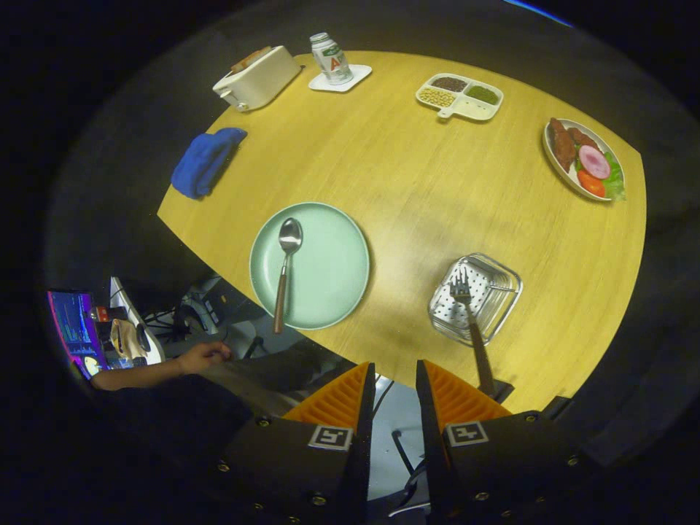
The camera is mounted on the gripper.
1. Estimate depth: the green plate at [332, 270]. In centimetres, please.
35.7 cm
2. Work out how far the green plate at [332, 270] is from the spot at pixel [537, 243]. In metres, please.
0.320 m
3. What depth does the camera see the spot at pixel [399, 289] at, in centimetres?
33.2 cm
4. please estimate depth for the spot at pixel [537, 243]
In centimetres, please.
27.9 cm
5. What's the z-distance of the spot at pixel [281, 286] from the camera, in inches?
13.9 in
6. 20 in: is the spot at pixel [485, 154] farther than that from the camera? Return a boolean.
False
